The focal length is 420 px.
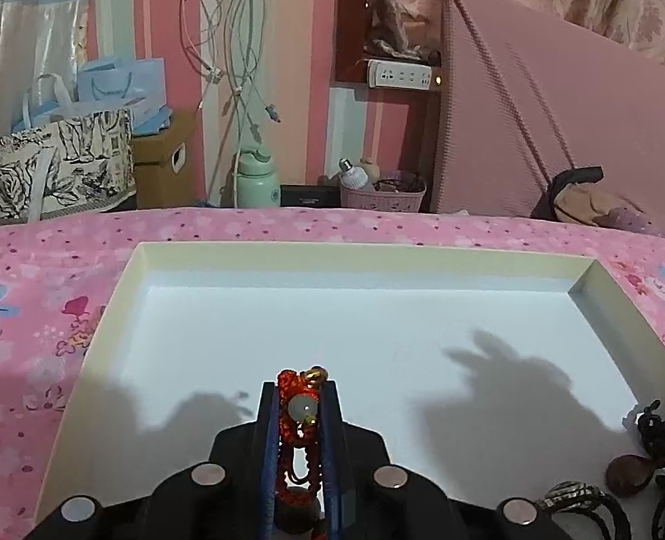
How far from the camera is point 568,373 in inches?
9.03

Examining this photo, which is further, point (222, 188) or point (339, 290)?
point (222, 188)

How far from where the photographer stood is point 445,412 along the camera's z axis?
0.201 meters

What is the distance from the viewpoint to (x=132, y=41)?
76.4 centimetres

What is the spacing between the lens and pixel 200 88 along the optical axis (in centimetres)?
85.6

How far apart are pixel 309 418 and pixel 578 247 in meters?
0.355

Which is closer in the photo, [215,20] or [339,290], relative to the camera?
[339,290]

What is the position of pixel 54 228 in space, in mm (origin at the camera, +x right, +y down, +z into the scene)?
(-230, -38, 295)

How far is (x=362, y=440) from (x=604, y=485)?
171mm

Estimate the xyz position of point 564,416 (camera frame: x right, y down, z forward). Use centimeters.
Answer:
(13.3, 8.0, 20.1)

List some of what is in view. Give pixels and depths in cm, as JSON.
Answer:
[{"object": "tray", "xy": [353, 258], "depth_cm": 26.3}]

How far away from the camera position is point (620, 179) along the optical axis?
97.2 centimetres

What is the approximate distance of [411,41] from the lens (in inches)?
34.57

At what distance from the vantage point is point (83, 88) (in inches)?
28.80

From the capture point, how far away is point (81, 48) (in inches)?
29.00

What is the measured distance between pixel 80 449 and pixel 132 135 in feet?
2.085

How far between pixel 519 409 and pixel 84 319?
25.9 cm

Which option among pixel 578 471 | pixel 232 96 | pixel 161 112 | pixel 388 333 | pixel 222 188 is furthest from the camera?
pixel 222 188
